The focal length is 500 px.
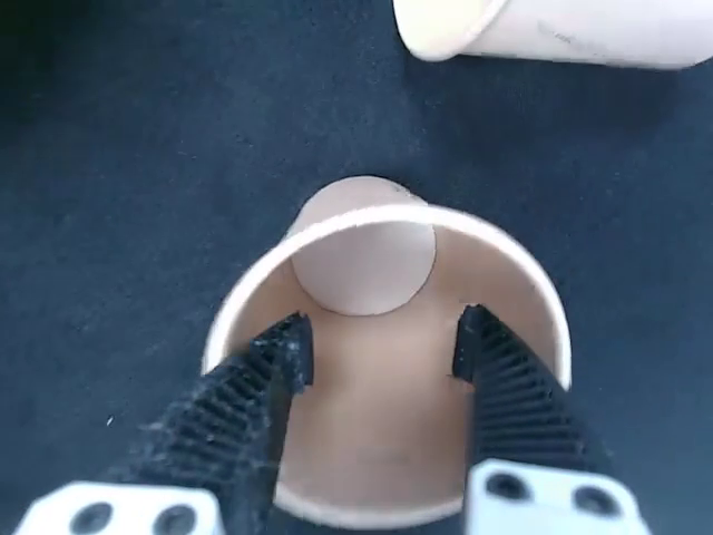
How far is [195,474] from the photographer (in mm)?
85

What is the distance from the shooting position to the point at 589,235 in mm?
196

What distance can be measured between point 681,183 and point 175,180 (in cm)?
18.6

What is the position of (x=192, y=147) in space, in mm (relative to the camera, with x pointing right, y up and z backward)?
(-52, 37, -167)

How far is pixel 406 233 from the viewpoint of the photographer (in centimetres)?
17.9

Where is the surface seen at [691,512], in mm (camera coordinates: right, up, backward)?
(169, -125, -248)

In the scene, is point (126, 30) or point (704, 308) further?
point (704, 308)

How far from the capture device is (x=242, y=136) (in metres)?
0.168

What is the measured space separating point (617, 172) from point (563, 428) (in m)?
0.132

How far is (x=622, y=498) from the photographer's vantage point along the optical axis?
0.074m

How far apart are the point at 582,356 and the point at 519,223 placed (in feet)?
0.218

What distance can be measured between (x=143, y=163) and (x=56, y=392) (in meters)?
0.092

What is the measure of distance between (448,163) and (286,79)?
0.204ft

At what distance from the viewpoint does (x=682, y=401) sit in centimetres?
22.6

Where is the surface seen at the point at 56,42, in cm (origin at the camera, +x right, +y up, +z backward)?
(-8.8, 6.5, -15.2)

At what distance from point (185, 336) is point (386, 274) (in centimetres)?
7.7

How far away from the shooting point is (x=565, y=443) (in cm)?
8.8

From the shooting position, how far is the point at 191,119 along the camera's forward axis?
0.164 metres

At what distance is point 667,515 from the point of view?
247 mm
